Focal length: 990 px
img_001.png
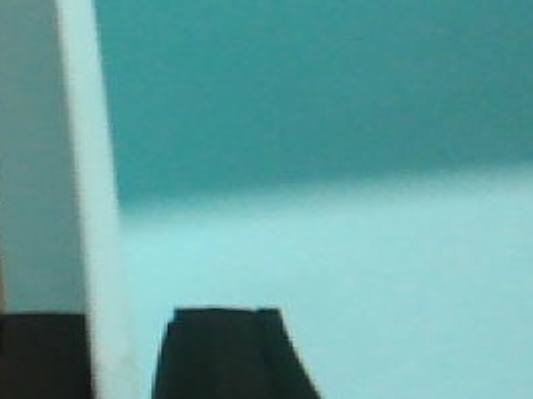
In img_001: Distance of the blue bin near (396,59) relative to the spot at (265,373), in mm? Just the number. 164
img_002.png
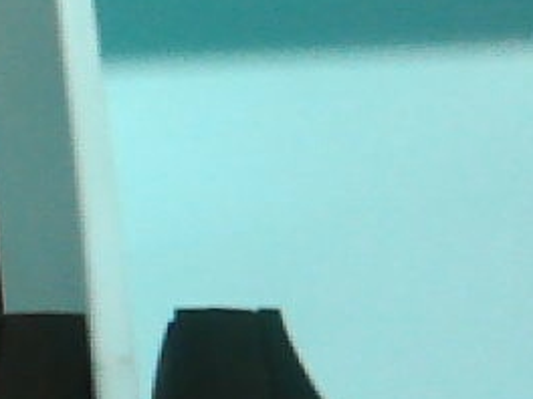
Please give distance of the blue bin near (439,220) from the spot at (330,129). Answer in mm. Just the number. 33
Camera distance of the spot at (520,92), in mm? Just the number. 255
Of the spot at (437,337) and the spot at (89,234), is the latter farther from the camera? No
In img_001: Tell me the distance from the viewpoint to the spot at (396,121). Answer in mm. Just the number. 250
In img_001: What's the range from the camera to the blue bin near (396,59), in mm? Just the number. 252
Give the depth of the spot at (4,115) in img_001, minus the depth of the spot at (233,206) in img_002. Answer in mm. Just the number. -39
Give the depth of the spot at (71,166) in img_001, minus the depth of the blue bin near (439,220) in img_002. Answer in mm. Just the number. -115
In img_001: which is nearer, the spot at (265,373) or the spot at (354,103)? spot at (265,373)
